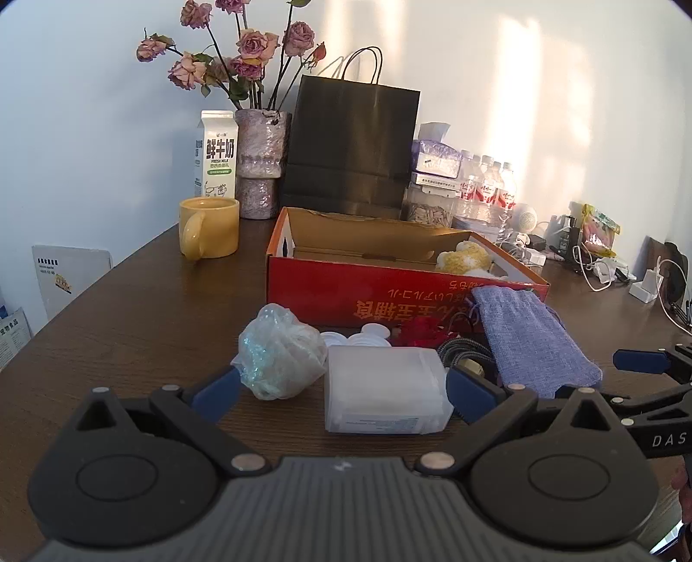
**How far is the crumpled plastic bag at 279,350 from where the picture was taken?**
Approximately 0.201m.

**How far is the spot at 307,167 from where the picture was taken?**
Approximately 0.638m.

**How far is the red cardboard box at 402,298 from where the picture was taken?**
Approximately 0.319m.

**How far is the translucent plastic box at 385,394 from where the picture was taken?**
Approximately 0.196m.

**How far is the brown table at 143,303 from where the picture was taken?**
Approximately 0.314m.

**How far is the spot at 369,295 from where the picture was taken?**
Approximately 0.313m.

